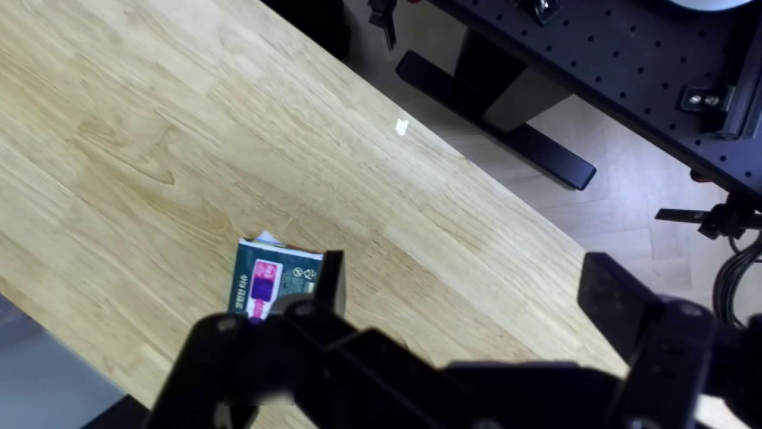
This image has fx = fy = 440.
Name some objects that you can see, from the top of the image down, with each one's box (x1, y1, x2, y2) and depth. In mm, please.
- black perforated metal table: [429, 0, 762, 208]; 446 mm
- black metal bracket: [678, 17, 762, 139]; 421 mm

